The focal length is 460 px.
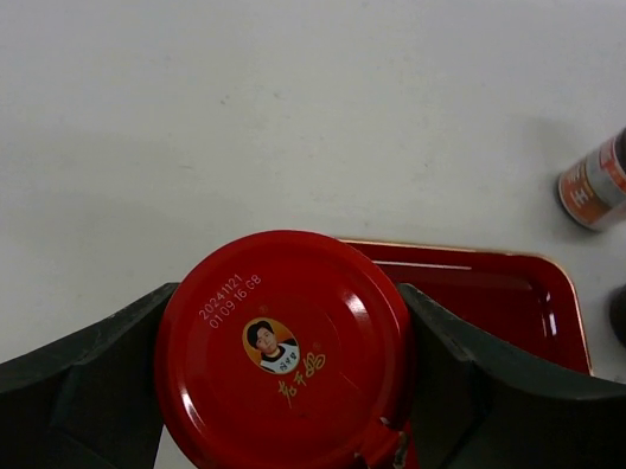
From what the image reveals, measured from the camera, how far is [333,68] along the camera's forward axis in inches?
15.85

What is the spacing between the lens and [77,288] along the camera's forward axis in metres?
0.290

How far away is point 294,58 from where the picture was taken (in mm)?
398

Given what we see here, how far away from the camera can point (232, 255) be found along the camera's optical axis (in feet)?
0.393

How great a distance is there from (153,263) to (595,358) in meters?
0.330

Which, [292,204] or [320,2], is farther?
[320,2]

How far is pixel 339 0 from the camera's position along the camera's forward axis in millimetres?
436

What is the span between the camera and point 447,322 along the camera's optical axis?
0.353ft

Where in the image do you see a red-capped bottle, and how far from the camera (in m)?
[283, 367], 0.110 m

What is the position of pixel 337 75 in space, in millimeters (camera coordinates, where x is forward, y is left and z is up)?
(401, -21, 137)

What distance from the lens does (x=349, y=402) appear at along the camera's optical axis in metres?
0.108

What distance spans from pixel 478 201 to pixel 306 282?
29.8cm

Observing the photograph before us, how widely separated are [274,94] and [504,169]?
0.672ft

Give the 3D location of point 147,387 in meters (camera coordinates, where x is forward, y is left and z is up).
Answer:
(0.112, 0.041, -0.038)

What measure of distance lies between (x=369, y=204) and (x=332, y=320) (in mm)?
251

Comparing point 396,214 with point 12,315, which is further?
point 396,214

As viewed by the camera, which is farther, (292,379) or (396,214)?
(396,214)

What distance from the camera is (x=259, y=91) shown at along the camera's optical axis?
0.377 meters
